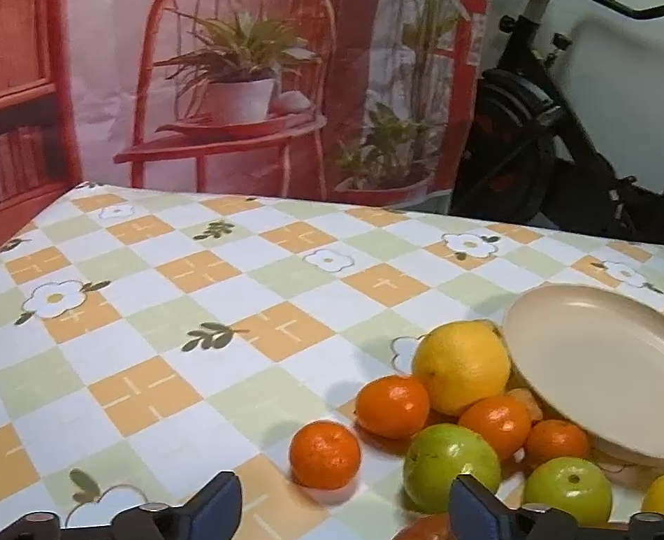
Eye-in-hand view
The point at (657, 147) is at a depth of 129.1 centimetres.
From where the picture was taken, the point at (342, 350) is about 35.2 centimetres away.
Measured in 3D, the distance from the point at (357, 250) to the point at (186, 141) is 53.7 centimetres.
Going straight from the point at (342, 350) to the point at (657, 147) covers 139.6 centimetres.
